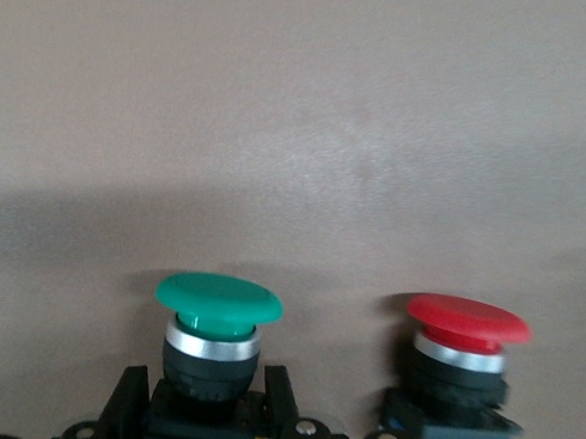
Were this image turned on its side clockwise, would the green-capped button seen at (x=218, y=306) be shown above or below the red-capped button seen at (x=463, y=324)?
above
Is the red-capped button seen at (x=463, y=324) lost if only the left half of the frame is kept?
yes
